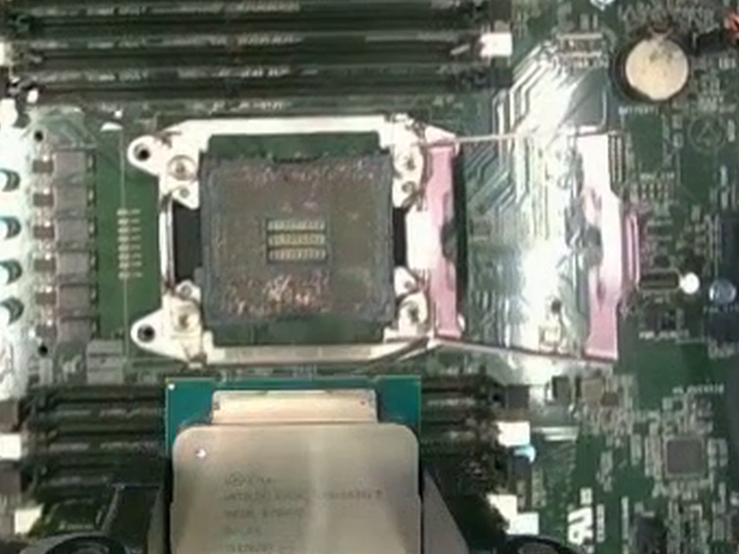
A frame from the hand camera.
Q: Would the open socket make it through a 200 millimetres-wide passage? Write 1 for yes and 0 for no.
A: 1
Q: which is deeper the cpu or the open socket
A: open socket
